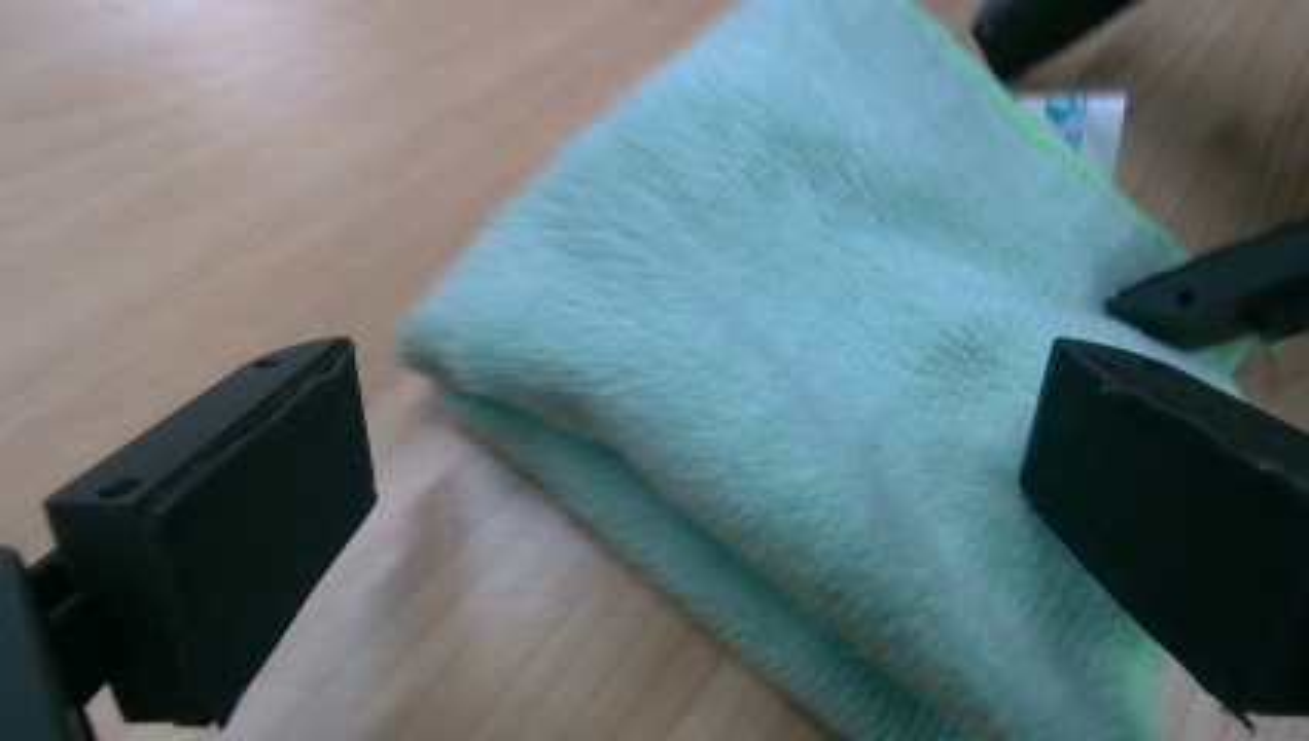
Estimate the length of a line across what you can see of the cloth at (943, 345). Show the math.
Real size ≈ 10.3 cm
Opposite edges: (701, 616), (1097, 175)
Size in the image = √((1097 - 701)² + (616 - 175)²) = 593 px
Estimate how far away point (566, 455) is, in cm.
10.9
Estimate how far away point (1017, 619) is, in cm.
8.8
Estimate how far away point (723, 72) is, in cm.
11.0
